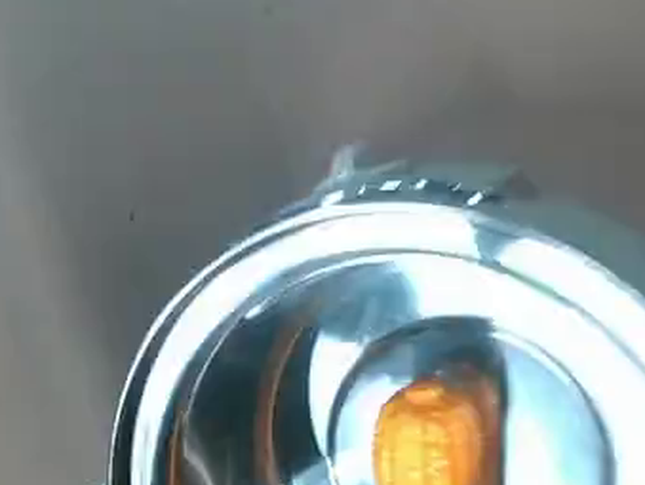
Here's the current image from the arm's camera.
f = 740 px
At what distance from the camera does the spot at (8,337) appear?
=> 0.487 metres.
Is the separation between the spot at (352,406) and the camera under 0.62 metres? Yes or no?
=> Yes.
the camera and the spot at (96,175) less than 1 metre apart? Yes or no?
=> Yes.
